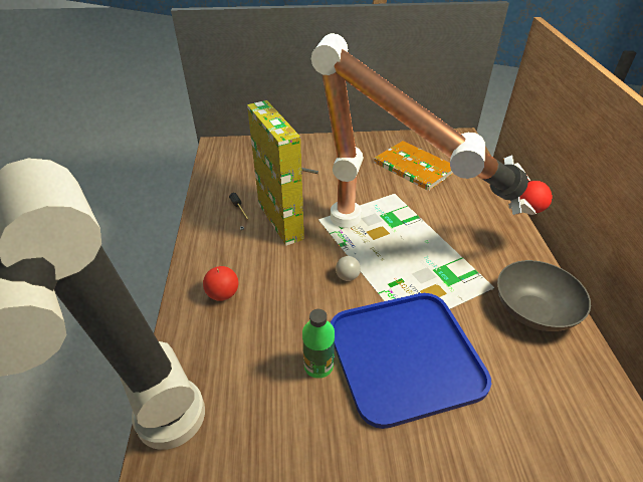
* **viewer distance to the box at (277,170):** 1.019 m
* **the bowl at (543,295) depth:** 1.029 m
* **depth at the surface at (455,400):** 0.848 m
